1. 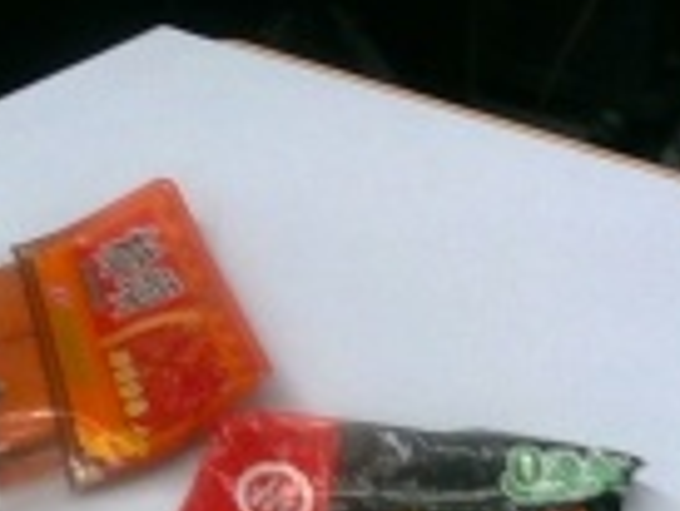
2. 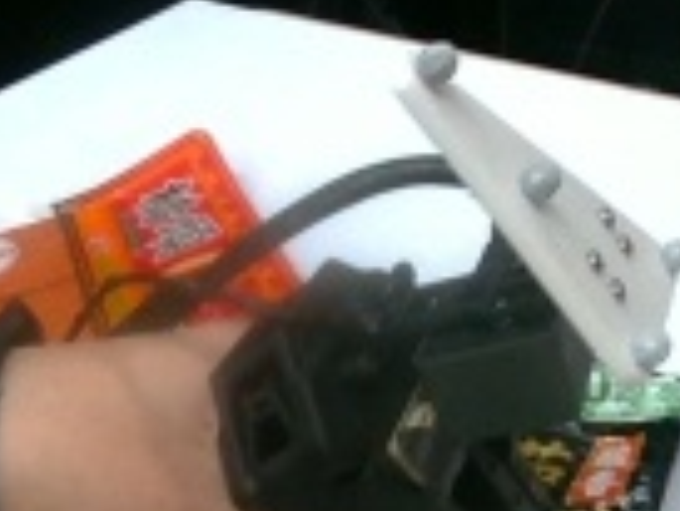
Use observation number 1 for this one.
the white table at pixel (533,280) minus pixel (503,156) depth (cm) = -10
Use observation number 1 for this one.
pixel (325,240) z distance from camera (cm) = 54
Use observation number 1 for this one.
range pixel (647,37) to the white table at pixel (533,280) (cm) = 135
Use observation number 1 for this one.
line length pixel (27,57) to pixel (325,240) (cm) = 104
